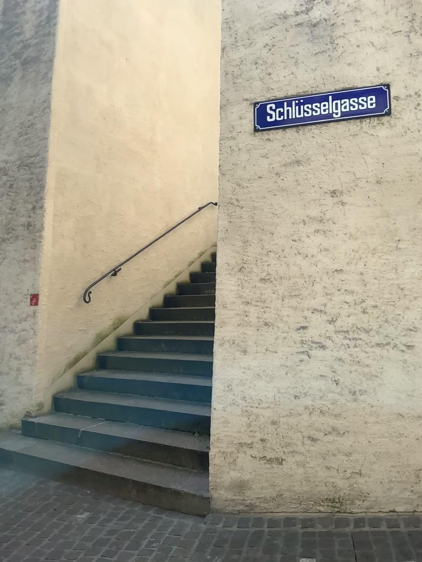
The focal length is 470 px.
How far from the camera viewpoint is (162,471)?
3506 mm

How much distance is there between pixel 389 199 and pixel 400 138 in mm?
406

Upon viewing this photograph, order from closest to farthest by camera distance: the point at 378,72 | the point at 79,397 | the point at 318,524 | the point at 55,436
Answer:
the point at 318,524, the point at 378,72, the point at 55,436, the point at 79,397

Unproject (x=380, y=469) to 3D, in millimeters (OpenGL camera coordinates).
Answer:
(1019, -1154, -2842)

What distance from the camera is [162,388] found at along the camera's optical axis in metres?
4.73

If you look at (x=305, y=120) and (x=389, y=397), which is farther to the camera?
(x=305, y=120)

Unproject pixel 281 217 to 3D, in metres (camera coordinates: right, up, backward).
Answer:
(0.47, 0.42, -3.17)

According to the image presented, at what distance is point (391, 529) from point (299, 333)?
1222 mm

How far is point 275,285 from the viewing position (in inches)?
124

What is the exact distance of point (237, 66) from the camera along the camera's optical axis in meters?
3.38

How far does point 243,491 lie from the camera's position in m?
3.06

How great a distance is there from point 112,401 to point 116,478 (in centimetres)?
105

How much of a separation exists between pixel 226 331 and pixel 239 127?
56.7 inches

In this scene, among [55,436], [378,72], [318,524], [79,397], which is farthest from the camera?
[79,397]

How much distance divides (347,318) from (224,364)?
86 centimetres

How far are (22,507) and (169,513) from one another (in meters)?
1.11

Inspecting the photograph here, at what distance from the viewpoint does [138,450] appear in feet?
12.8

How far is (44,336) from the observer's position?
4910mm

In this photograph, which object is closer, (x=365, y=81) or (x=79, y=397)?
(x=365, y=81)

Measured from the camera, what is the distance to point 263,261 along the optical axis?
125 inches

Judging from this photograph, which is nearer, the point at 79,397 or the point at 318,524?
the point at 318,524

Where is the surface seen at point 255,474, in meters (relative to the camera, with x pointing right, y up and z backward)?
(0.28, -1.27, -3.05)

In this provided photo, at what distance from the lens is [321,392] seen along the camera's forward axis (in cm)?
299
